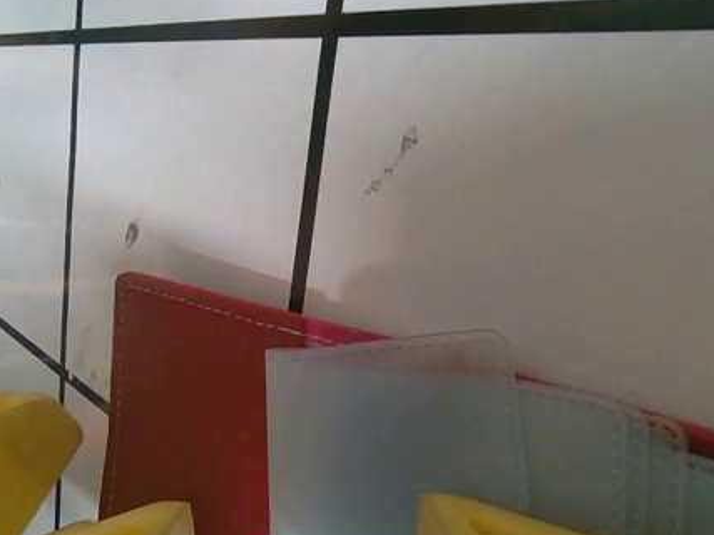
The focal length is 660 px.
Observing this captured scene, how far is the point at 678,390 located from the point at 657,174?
2.6cm

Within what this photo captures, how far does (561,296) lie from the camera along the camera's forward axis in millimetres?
91

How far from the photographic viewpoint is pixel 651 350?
0.273 ft

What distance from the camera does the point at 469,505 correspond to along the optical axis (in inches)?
3.33

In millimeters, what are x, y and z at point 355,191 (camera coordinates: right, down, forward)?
(0, -13, 114)

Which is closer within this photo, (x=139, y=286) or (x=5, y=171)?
(x=139, y=286)

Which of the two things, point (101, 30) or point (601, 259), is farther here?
point (101, 30)

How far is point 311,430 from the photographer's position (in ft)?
0.337

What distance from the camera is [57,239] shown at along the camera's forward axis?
0.640 ft

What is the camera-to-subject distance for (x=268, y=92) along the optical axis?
0.418 feet

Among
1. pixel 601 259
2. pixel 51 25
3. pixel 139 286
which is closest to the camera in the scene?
pixel 601 259

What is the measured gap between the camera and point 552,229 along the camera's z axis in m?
0.091

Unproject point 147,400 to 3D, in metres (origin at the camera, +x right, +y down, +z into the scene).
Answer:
(-0.046, 0.029, 0.142)

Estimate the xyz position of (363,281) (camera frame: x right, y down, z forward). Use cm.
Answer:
(0.1, 0.2, 11.4)

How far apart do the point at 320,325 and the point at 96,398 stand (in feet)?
0.329

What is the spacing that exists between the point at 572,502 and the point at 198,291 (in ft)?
0.261

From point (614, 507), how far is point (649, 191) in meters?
0.040

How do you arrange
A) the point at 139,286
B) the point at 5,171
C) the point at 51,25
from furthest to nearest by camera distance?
the point at 5,171
the point at 51,25
the point at 139,286

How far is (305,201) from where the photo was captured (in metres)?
0.122

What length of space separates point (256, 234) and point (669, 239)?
7.6 cm

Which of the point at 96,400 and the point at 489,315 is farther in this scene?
the point at 96,400

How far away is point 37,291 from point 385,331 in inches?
5.80

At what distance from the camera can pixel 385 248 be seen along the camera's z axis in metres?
0.110
